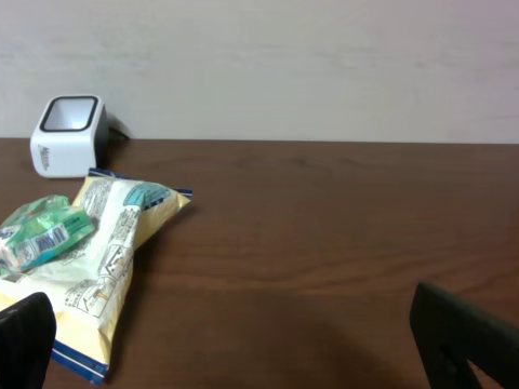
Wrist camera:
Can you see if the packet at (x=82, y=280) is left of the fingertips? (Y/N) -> Y
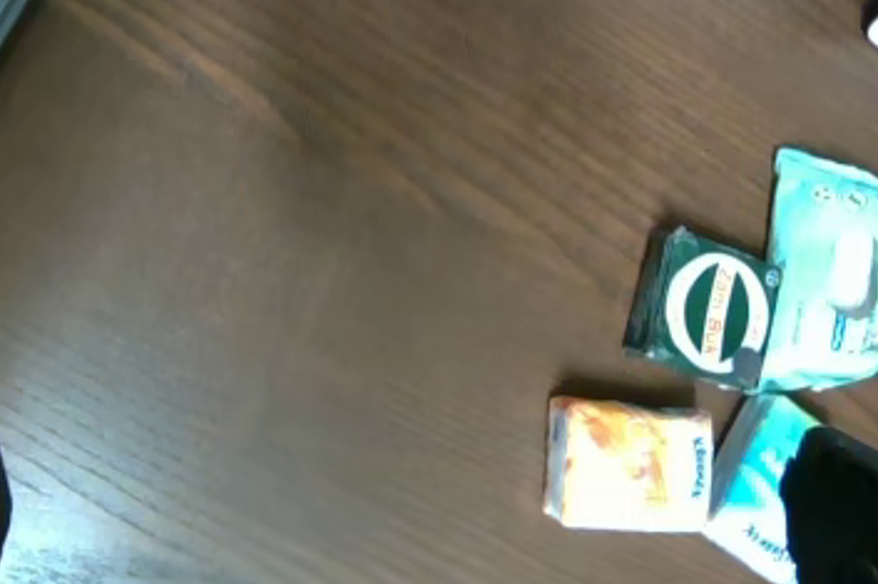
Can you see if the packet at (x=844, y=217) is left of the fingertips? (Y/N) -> N
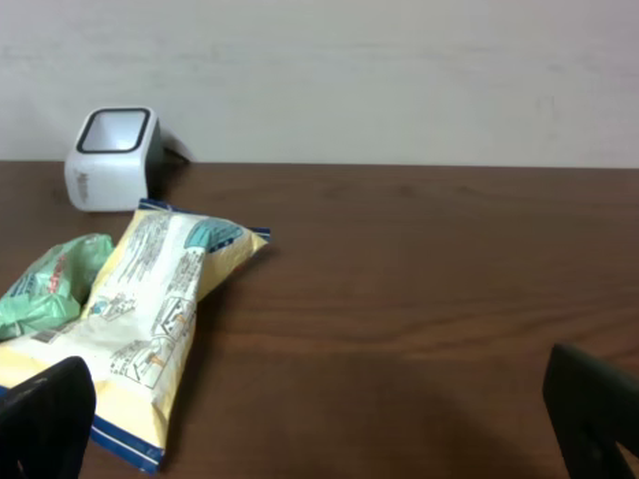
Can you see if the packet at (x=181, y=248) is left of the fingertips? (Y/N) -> Y
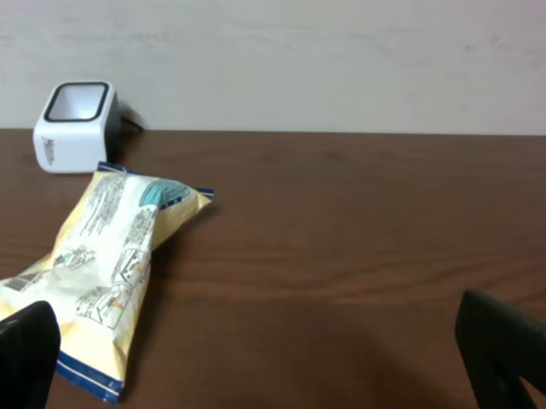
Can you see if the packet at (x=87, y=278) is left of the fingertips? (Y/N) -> Y
